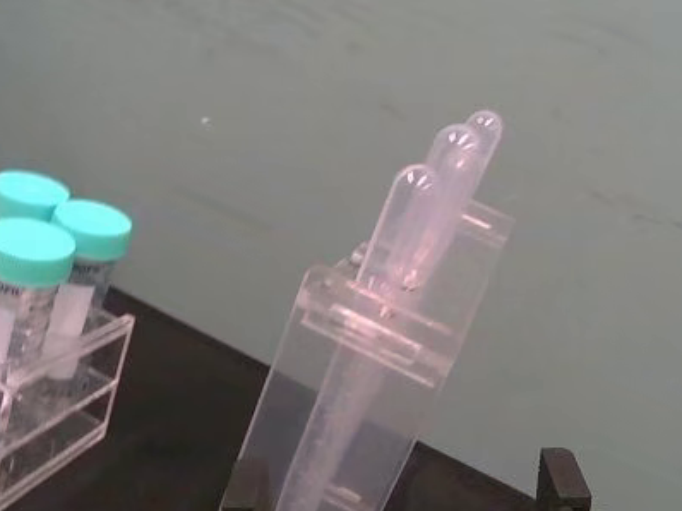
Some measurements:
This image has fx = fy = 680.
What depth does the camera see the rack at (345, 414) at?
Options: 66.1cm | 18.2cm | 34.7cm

18.2cm

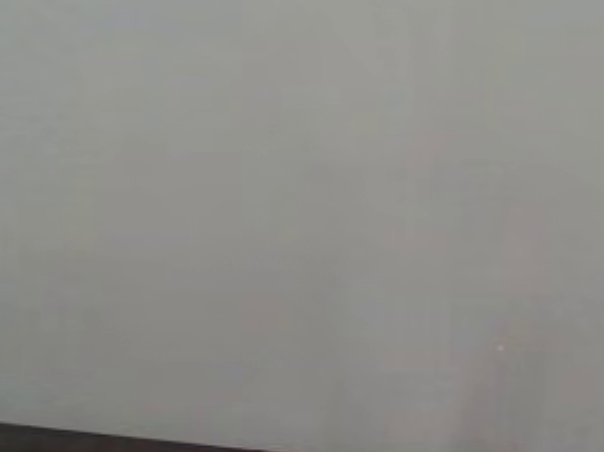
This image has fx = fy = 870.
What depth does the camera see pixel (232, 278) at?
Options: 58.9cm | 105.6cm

58.9cm

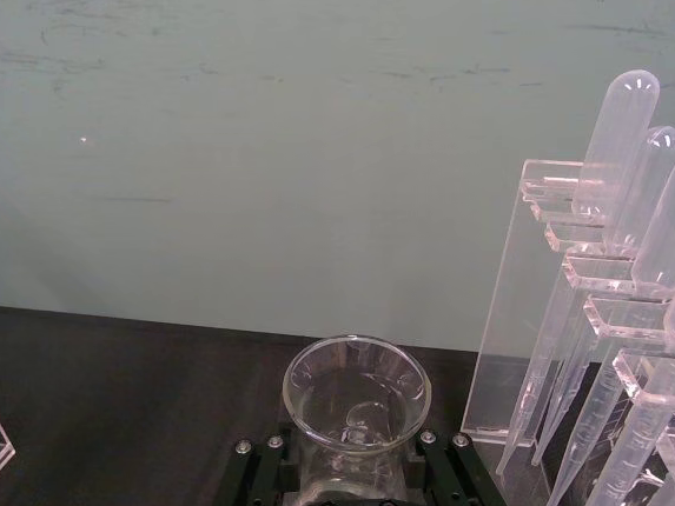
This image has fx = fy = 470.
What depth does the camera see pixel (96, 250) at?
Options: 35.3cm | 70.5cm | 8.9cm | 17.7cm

70.5cm

